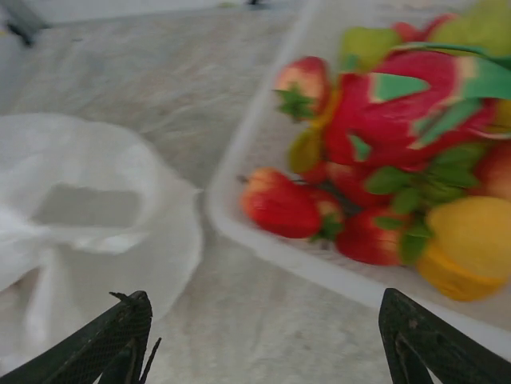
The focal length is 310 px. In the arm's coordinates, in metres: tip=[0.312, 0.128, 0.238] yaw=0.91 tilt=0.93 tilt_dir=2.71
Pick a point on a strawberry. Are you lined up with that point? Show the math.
Strawberry: at (279, 206)
Where the gripper would land if it went straight down: (336, 329)
Gap right in the picture: about -0.028 m
Gap up in the picture: about 0.090 m
Picture right, in the arm's axes = (cos(yaw), sin(yaw)) = (cos(0.91), sin(0.91)) = (0.614, 0.790)
Picture up, in the arm's axes = (-sin(yaw), cos(yaw)) = (-0.790, 0.614)
Move = gap right * picture right + gap up * picture up = -0.028 * (0.614, 0.790) + 0.090 * (-0.790, 0.614) = (-0.088, 0.033) m
Goal = tip + move = (0.312, 0.128) + (-0.088, 0.033) = (0.224, 0.161) m
Distance to move = sqrt((-0.088)^2 + 0.033^2) = 0.094 m
Lined up (within 0.02 m)? 0.094 >= 0.02, so no
